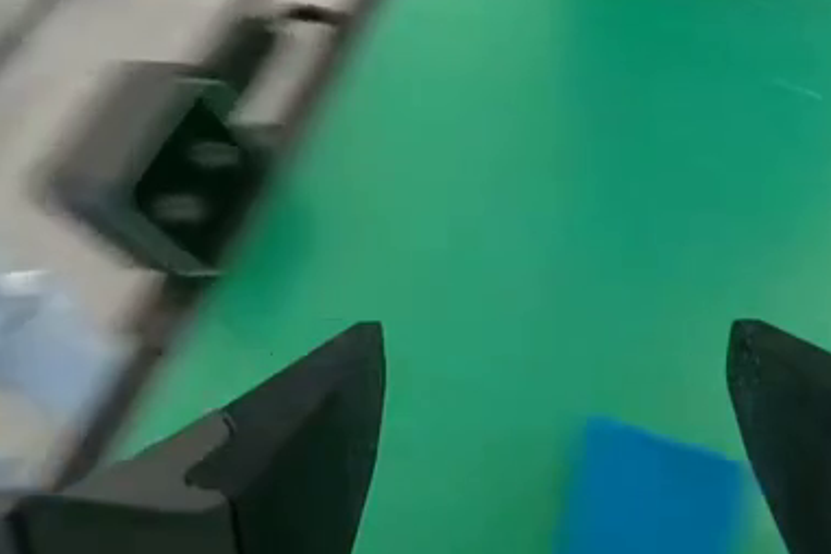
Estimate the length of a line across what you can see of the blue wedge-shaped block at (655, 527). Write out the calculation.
Physical span ≈ 3.6 cm
Edge pixels: (566, 502), (731, 550)
Span in pixels = √((731 - 566)² + (550 - 502)²) = 172 px
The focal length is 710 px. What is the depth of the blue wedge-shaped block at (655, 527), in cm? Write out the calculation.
Distance from the camera = focal length × physical span / span in pixels = 710 × 3.6 / 172 = 14.9 cm
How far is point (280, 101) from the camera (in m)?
0.252
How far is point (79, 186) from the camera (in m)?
0.182
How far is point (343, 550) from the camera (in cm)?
8.6
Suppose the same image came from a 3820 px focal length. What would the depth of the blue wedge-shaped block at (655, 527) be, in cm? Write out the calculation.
Distance from the camera = focal length × physical span / span in pixels = 3820 × 3.6 / 172 = 80.0 cm
